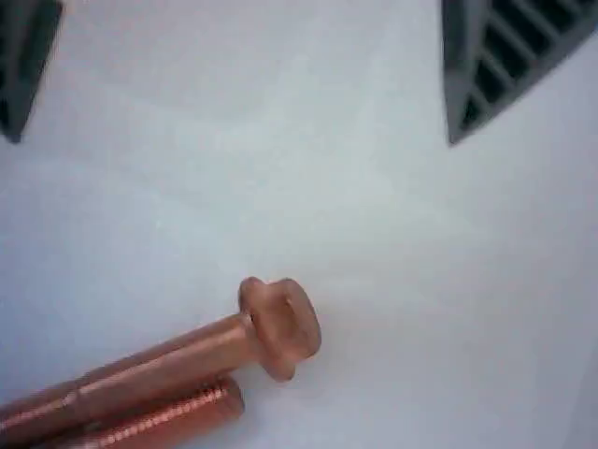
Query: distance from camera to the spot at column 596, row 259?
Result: About 17.6 centimetres.
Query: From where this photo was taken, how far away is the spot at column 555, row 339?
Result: About 17.7 centimetres.
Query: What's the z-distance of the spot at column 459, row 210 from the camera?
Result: About 18.0 centimetres.
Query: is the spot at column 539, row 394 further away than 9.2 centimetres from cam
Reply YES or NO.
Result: YES.
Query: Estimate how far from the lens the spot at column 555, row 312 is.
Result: About 17.8 centimetres.
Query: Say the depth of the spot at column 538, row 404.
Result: About 17.5 centimetres.
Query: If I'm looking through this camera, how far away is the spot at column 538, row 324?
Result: About 17.8 centimetres.
